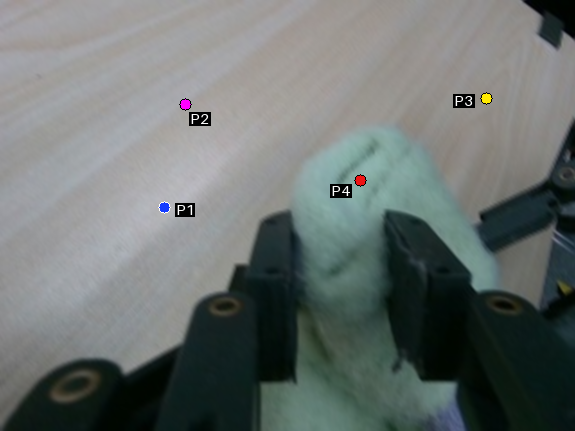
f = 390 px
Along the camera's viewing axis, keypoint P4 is 9 centimetres out.
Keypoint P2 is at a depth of 18 centimetres.
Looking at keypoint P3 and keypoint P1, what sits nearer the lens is keypoint P1.
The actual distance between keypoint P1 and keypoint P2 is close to 5 centimetres.
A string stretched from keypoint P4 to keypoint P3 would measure 20 centimetres.
